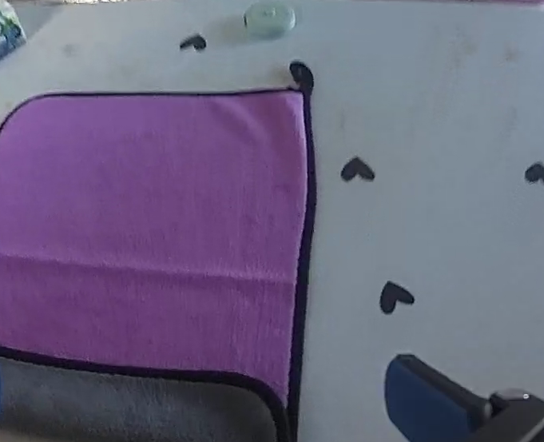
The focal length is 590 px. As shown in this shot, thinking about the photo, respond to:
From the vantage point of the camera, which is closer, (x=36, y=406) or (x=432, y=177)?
(x=36, y=406)

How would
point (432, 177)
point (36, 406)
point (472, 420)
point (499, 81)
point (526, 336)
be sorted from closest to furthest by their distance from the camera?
point (472, 420)
point (36, 406)
point (526, 336)
point (432, 177)
point (499, 81)

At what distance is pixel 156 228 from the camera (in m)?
0.438

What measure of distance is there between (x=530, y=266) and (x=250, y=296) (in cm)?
20.8

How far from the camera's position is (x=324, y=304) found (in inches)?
15.85

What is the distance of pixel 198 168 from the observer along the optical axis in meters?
0.471

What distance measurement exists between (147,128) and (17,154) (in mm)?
119

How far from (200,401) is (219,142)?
221mm

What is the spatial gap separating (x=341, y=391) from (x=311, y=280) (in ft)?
0.273

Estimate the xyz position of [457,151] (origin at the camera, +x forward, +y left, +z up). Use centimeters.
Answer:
(47.8, -15.6, 5.7)

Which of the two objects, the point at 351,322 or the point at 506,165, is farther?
the point at 506,165

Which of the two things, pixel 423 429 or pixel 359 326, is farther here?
pixel 359 326

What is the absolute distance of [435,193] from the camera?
0.454 m

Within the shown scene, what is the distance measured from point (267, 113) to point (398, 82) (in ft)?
0.422

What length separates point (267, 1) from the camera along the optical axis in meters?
0.587

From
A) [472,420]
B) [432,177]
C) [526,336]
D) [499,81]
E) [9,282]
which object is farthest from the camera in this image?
[499,81]

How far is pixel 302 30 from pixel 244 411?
38.5 centimetres

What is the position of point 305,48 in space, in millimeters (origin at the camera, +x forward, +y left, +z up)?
(560, -35, 166)

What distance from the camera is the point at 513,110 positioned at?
505 millimetres

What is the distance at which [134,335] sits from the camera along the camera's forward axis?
388 millimetres

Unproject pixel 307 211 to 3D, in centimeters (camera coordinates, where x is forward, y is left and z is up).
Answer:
(44.4, -2.6, 0.7)

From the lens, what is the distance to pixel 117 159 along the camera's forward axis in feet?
1.575

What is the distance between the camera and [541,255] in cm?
41.8
